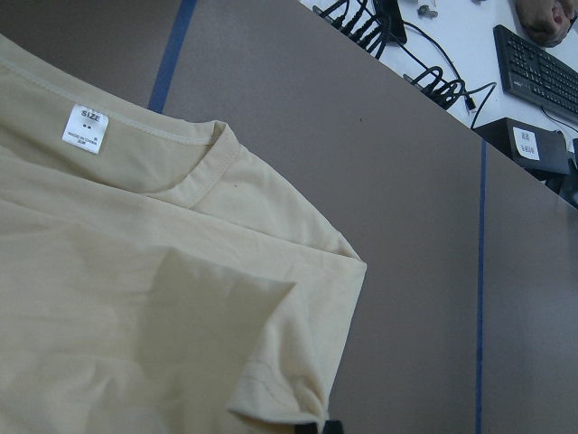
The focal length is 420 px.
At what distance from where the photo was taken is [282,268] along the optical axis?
12.55 inches

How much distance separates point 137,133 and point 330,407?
0.247 meters

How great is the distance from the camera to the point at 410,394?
0.382 m

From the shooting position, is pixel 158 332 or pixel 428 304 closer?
pixel 158 332

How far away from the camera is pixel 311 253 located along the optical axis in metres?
0.335

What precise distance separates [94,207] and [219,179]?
86mm

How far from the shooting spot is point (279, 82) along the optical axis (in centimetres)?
35.2

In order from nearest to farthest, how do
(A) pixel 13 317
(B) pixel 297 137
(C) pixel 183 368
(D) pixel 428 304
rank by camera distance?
(A) pixel 13 317, (C) pixel 183 368, (B) pixel 297 137, (D) pixel 428 304

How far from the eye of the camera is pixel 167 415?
244 millimetres

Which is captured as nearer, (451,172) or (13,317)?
(13,317)

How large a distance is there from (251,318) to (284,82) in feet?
0.705

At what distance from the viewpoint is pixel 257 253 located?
0.309m

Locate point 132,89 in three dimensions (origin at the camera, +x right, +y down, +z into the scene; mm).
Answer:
(-102, -84, 274)

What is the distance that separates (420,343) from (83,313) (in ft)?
0.990

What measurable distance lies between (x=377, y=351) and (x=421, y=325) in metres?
0.068

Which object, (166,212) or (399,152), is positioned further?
(399,152)

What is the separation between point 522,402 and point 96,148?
529 mm

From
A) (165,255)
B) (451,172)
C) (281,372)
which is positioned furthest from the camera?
(451,172)

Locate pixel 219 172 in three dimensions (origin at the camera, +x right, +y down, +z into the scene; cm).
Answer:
(-5.0, -3.4, 30.1)

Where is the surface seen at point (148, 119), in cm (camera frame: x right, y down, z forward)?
(-9.3, -6.6, 27.7)

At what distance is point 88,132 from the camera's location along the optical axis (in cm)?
25.2

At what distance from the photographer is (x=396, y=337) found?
384 millimetres

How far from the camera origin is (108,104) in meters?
0.263
